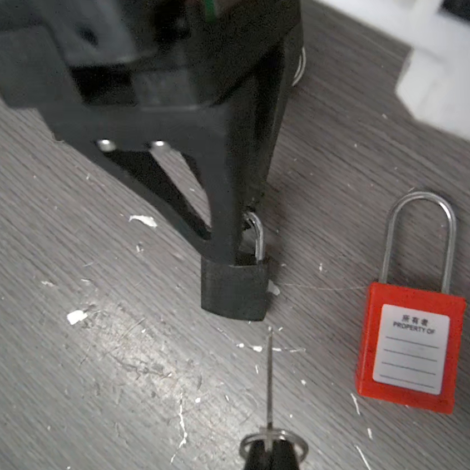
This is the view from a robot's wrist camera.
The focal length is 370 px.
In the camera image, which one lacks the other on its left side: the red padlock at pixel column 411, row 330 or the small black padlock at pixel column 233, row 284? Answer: the small black padlock
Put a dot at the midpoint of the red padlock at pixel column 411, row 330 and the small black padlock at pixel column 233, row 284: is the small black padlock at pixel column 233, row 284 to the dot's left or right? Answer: left
